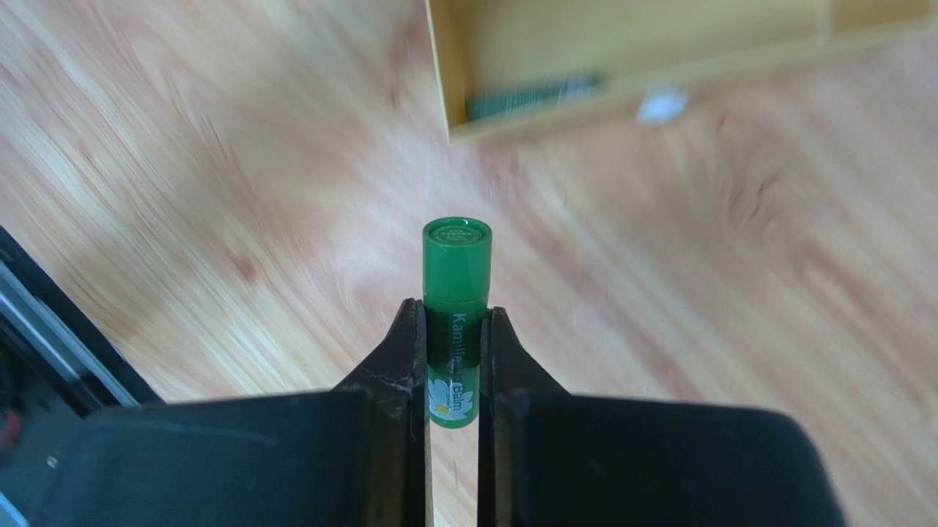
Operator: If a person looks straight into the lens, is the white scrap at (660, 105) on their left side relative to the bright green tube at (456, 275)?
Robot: yes
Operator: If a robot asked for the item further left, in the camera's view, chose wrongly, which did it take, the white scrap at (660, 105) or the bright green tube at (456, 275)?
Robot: the white scrap
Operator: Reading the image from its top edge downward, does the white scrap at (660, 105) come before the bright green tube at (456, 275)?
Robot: yes
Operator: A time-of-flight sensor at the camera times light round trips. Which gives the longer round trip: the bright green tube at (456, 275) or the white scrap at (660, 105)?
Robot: the white scrap
